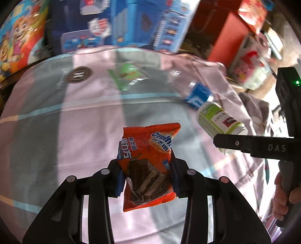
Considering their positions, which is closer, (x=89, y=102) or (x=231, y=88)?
(x=89, y=102)

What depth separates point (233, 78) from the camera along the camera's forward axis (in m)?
0.518

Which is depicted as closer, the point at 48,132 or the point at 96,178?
the point at 96,178

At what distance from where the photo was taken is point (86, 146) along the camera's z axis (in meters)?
0.172

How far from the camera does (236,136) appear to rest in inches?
4.30

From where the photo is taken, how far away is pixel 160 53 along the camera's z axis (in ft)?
1.105

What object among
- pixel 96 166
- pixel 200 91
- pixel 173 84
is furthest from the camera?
pixel 173 84

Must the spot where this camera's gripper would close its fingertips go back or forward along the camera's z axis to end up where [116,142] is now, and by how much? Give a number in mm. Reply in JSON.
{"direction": "forward", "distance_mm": 58}

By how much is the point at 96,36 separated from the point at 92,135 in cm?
27.5

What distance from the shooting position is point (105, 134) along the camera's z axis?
0.630 feet

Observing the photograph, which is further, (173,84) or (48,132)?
(173,84)

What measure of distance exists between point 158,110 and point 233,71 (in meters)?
0.642

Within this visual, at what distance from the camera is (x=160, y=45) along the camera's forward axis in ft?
1.037

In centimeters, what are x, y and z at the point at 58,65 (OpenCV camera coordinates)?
(-26.3, -16.9, 23.9)

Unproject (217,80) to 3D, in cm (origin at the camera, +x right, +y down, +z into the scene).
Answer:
(26.6, -15.7, 36.0)

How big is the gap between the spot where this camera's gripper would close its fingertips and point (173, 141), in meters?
0.099

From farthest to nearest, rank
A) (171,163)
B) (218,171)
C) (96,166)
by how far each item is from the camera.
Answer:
(218,171), (96,166), (171,163)

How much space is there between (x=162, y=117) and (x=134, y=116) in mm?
58

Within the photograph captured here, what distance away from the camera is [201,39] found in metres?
0.461

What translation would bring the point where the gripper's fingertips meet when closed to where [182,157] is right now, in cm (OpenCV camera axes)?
(6.5, 3.1, 7.0)

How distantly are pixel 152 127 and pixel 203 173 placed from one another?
0.515 feet

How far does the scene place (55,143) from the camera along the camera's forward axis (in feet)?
0.510

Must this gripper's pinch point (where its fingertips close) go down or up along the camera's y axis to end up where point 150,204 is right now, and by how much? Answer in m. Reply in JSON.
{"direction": "down", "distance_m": 0.035}

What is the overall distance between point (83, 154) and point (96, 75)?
8.42 inches

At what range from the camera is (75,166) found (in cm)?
14.8

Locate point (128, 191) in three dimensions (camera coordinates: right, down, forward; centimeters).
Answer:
(-1.5, 5.6, 8.1)

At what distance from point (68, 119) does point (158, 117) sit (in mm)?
185
